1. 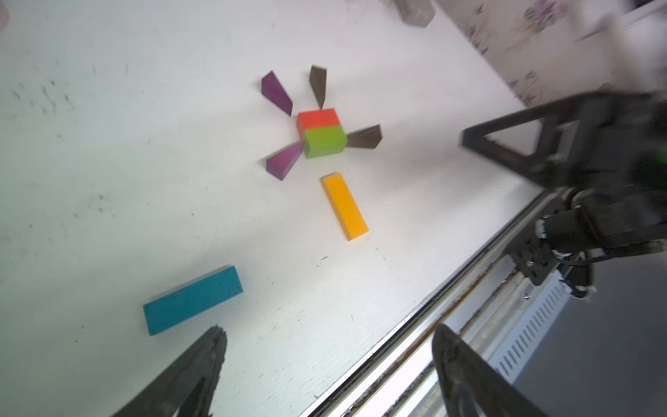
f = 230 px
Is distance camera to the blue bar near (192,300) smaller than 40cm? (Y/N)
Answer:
Y.
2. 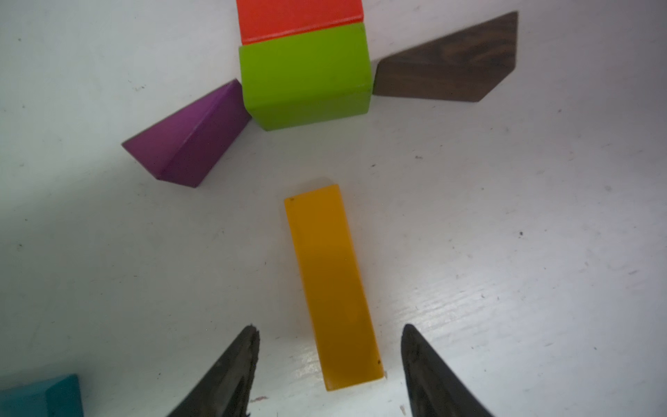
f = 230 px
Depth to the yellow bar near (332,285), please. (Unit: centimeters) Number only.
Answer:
11.5
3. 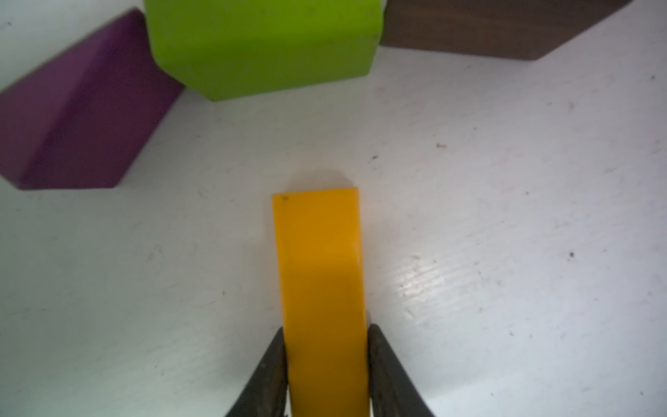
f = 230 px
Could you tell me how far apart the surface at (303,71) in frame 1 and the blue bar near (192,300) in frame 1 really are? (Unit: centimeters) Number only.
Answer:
37.3
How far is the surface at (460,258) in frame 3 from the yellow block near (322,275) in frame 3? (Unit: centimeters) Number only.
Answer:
5.5
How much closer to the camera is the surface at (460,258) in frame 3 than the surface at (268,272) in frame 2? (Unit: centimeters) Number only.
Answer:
4.1
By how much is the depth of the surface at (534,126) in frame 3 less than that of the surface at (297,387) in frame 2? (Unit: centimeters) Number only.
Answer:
4.2
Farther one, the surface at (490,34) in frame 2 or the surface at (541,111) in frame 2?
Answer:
surface at (541,111) in frame 2
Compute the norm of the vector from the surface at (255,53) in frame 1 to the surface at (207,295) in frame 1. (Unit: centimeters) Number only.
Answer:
36.8
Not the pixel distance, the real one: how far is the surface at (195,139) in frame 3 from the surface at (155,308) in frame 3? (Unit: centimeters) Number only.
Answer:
6.8
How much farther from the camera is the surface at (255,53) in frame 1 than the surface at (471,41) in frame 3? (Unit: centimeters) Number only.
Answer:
32.5
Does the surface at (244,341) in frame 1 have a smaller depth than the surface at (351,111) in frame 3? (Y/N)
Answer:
N.
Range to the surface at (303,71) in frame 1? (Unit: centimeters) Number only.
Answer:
41.7
